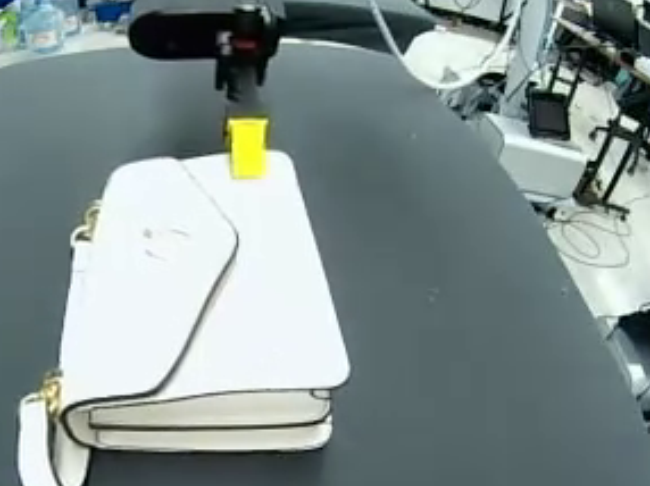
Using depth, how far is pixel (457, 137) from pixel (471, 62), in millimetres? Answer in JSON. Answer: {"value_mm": 3170}
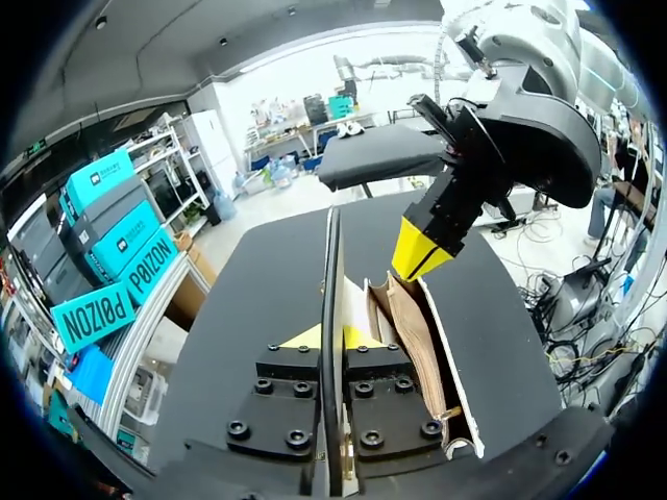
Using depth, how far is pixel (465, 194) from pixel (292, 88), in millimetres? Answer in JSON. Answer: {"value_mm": 4716}
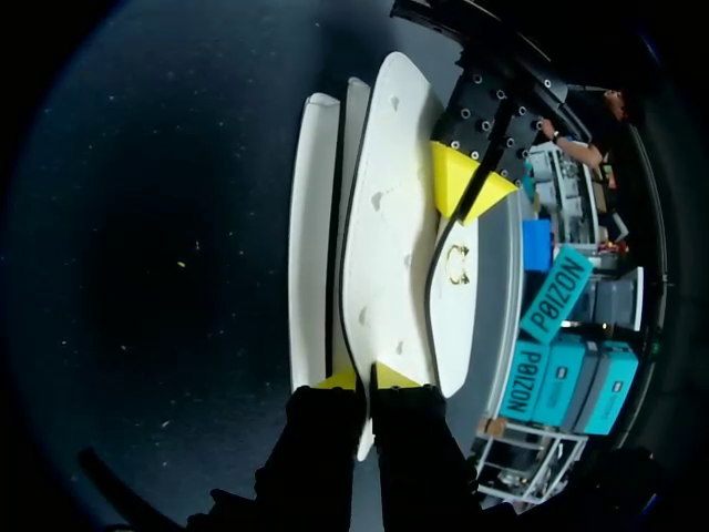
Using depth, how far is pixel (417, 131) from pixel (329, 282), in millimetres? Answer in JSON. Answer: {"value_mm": 95}
